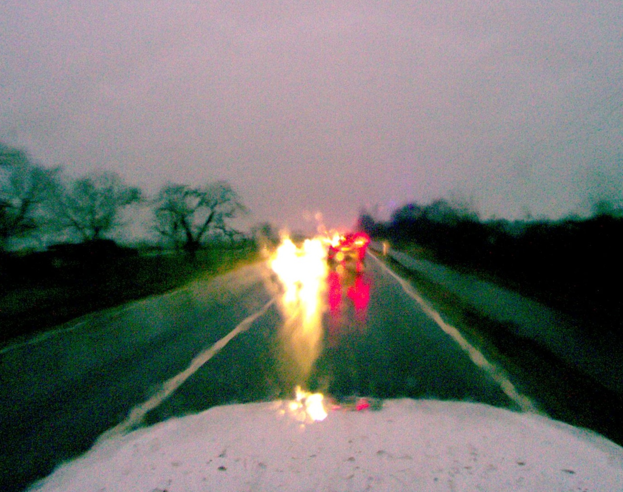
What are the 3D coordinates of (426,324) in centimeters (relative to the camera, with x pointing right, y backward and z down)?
(193, -725, 129)

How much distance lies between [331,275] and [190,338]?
12.4 meters

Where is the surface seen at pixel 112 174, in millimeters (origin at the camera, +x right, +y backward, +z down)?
(-18348, -42381, -6562)

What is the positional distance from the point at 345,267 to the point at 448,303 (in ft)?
29.8

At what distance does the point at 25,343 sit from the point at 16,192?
31605 millimetres

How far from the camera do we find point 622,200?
466 inches

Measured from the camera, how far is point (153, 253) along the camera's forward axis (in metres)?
22.1

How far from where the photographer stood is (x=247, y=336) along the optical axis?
690cm

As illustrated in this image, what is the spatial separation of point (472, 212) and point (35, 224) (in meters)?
29.3

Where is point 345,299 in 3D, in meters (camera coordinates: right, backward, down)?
(1.50, -18.86, 2.27)

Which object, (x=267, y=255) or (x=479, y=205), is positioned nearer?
(x=479, y=205)

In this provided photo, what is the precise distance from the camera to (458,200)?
2538cm

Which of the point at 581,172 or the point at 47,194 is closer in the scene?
the point at 581,172

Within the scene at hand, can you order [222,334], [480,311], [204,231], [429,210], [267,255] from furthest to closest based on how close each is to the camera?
[429,210]
[204,231]
[267,255]
[480,311]
[222,334]

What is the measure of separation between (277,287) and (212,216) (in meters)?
33.7

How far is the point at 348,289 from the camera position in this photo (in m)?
18.9

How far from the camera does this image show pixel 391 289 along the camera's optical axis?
11372 mm

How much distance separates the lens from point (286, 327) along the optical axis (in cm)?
726

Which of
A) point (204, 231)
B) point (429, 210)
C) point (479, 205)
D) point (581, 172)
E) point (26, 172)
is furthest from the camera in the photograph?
point (429, 210)

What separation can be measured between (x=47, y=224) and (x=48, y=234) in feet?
2.62

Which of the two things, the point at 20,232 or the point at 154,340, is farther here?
the point at 20,232

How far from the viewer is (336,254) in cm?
1896

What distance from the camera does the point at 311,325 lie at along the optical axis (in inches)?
290
